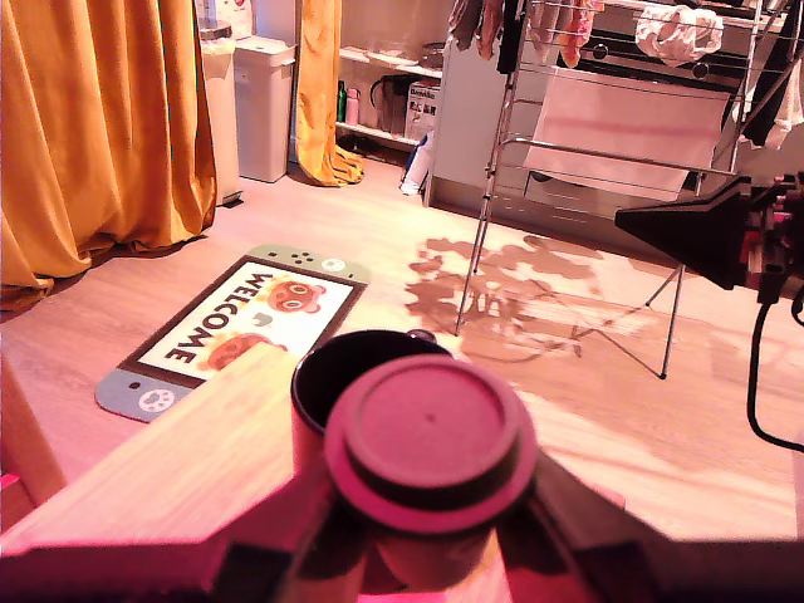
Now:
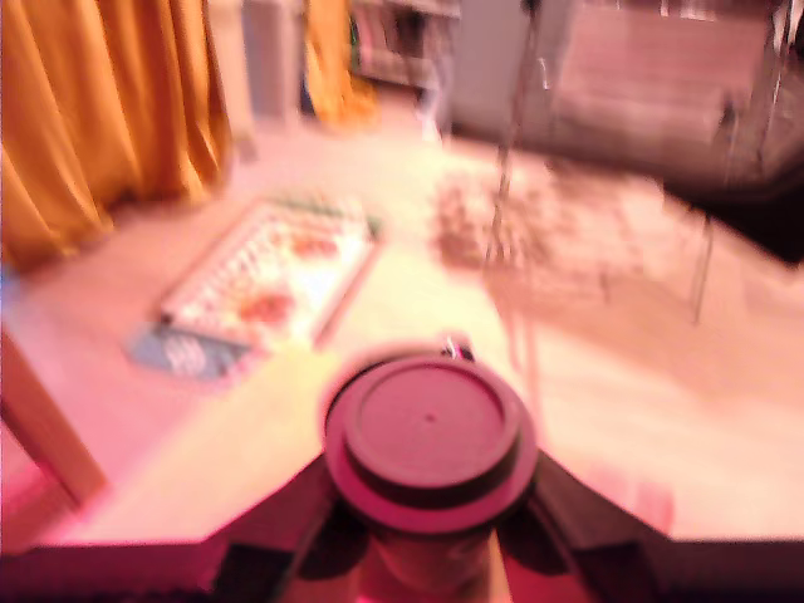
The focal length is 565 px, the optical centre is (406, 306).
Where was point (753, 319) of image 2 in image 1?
[723, 390]
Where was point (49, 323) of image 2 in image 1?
[24, 369]
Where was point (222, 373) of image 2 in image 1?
hidden
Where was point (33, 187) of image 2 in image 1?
[23, 235]
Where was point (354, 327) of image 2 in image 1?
hidden
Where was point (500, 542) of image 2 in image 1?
on the gripper
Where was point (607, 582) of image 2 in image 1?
on the gripper
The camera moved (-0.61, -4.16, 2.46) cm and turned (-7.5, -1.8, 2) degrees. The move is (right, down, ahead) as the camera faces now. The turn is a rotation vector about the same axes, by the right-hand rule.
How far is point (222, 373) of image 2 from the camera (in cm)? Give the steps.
Match in image 1: hidden, so can't triangulate
Depth ≈ 133.4 cm
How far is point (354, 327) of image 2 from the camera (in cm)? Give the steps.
Match in image 1: hidden, so can't triangulate
Depth ≈ 148.5 cm
